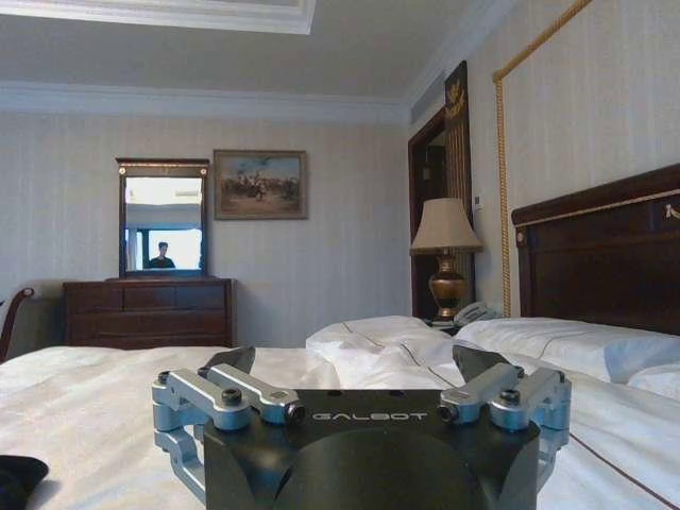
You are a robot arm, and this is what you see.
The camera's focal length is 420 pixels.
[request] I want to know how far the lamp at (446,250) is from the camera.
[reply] Roughly 2373 mm.
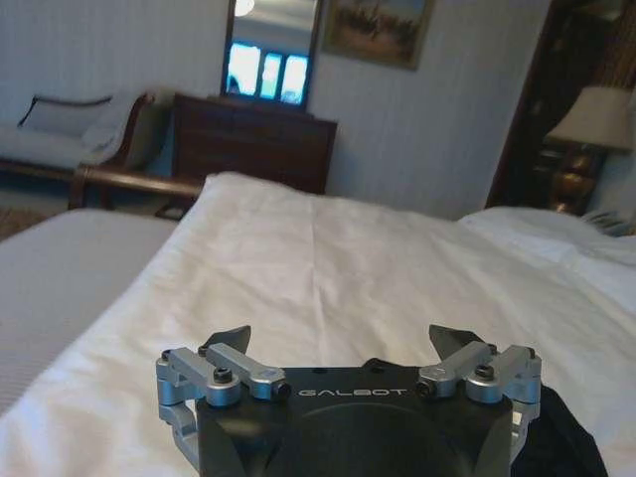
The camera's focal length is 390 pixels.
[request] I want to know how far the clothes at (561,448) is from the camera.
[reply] Roughly 380 mm.
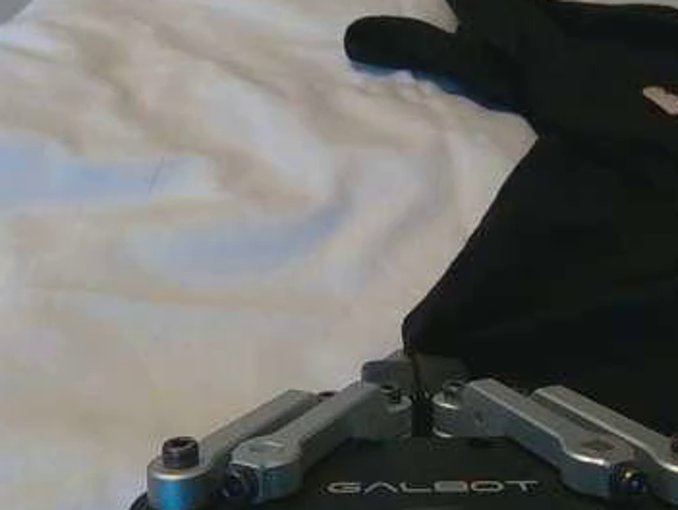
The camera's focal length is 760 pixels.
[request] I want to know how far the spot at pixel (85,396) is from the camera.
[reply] Roughly 261 mm.
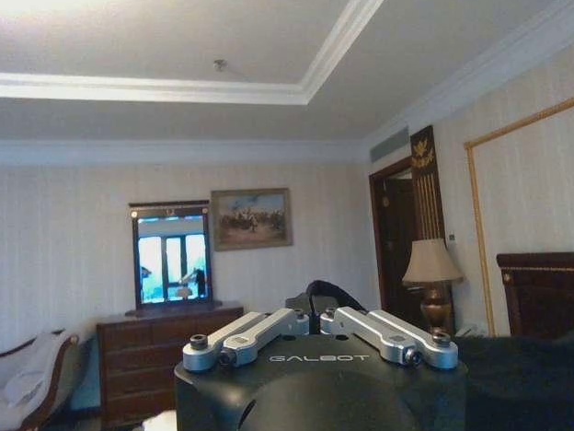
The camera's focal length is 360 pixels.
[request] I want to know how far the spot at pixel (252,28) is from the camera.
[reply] Roughly 2080 mm.
